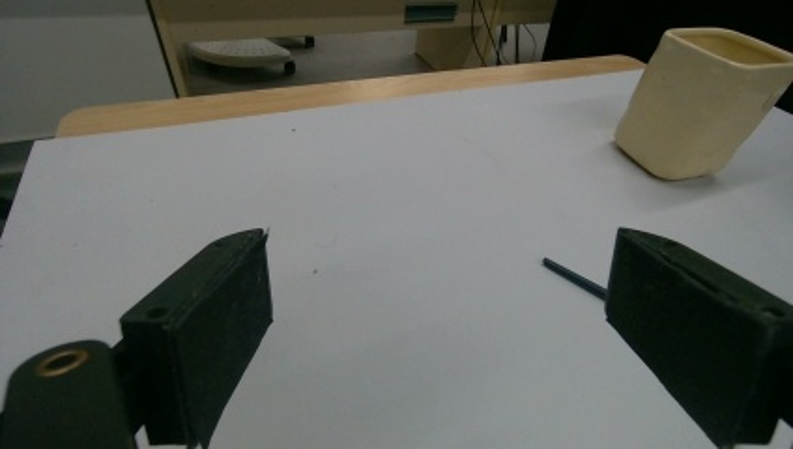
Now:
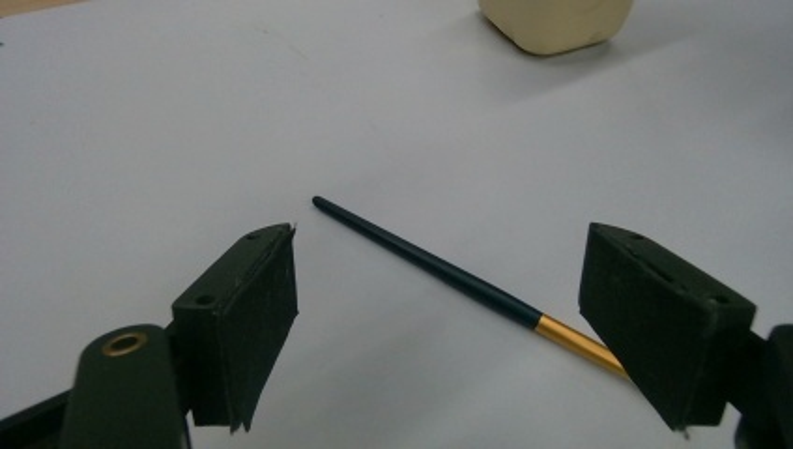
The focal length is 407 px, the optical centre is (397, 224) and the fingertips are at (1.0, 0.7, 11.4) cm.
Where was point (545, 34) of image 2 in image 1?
[676, 164]
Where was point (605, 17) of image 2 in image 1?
[716, 159]
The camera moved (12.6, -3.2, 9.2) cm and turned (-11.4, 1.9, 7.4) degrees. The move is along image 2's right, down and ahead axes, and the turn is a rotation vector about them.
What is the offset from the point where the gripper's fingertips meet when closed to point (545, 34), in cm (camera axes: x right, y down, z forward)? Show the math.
Same point in image 1: (676, 164)
Lens distortion: small
Corrected for the turn = (676, 164) rotated by (11.4, -1.9, -7.4) degrees = (657, 43)
Shift in x = 657 - 545 = 112 px
Pixels from centre = 657 - 397 = 260 px
Depth = (focal length × move right - pixels from centre × move ahead) / shift = (407 × 12.6 - 260 × 9.2) / 112 = (5128.2 - 2392) / 112 = 2736.2 / 112 = 24.4 cm
Right of the camera = (x - centre x) × depth / focal length = (545 - 397) × 24.4 / 407 = 8.9 cm
Down from the camera = (y - centre y) × depth / focal length = (34 - 224) × 24.4 / 407 = -11.4 cm
From the fingertips = (right, down, depth) - fingertips = (8.9, -11.4, 24.4) - (1.0, 0.7, 11.4) = (7.9, -12.1, 13.0) cm
If I closed now, would that point be between the fingertips? no
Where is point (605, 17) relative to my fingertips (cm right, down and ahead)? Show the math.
Same point in image 1: (716, 159)
Lens distortion: small
Corrected for the turn = (716, 159) rotated by (11.4, -1.9, -7.4) degrees = (697, 33)
Shift in x = 697 - 605 = 92 px
Pixels from centre = 697 - 397 = 300 px
Depth = (focal length × move right - pixels from centre × move ahead) / shift = (407 × 12.6 - 300 × 9.2) / 92 = (5128.2 - 2760) / 92 = 2368.2 / 92 = 25.7 cm
Right of the camera ≈ 13.2 cm
Down from the camera ≈ -13.2 cm
From the fingertips = (right, down, depth) - fingertips = (13.2, -13.2, 25.7) - (1.0, 0.7, 11.4) = (12.2, -13.9, 14.3) cm
If I closed now, would that point be between the fingertips? no
